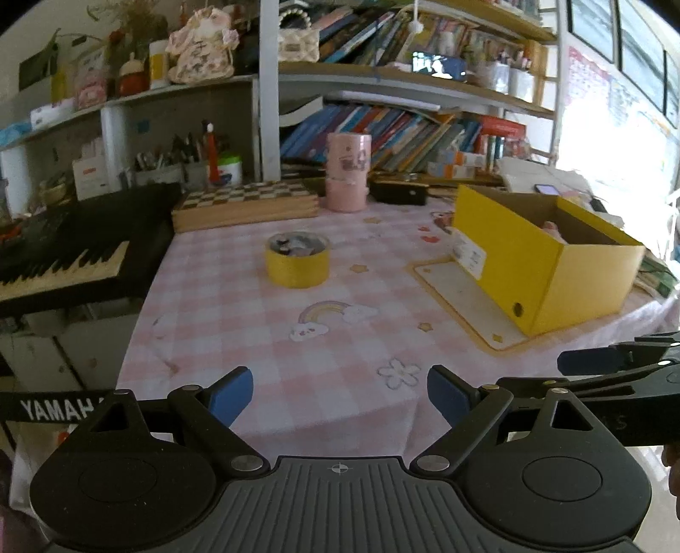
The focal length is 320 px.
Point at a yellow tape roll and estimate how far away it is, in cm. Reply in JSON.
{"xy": [297, 263], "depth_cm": 38.9}
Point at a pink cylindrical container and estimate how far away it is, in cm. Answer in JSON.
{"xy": [347, 169], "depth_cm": 61.1}
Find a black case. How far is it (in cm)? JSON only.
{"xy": [399, 194], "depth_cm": 71.5}
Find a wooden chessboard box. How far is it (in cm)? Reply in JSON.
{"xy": [246, 204], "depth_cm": 57.5}
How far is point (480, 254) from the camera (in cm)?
41.5
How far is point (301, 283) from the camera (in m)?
0.402
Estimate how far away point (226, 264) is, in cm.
45.5
